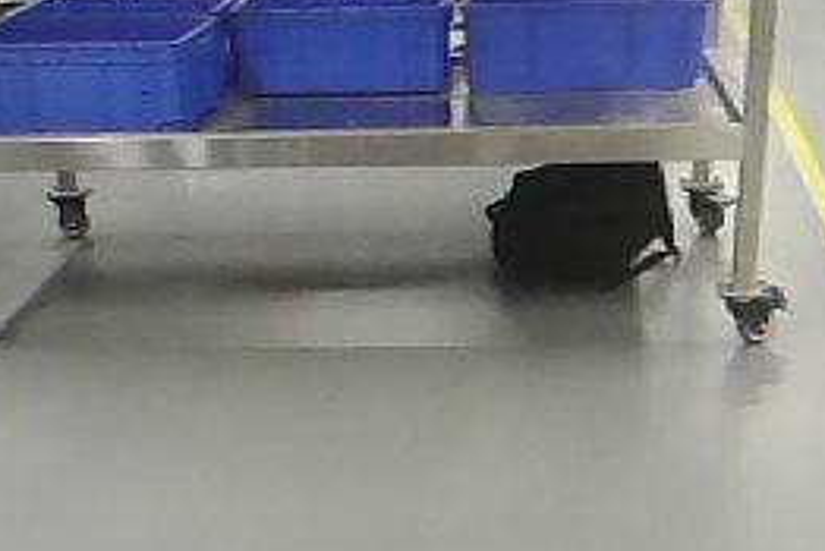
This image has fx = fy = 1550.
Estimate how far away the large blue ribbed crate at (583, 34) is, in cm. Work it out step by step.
Actual size ≈ 43.1 cm
Edge pixels: (467, 34), (703, 34)
Size in pixels = 703 - 467 = 236 px
Depth = focal length × actual size / size in pixels = 1550 × 43.1 / 236 = 283.1 cm
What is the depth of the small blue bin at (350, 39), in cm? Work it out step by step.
Actual size ≈ 40.5 cm
Edge pixels: (234, 39), (448, 39)
Size in pixels = 448 - 234 = 214 px
Depth = focal length × actual size / size in pixels = 1550 × 40.5 / 214 = 293.3 cm
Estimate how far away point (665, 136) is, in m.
2.58
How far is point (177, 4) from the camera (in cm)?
310.3
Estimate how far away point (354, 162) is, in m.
2.62
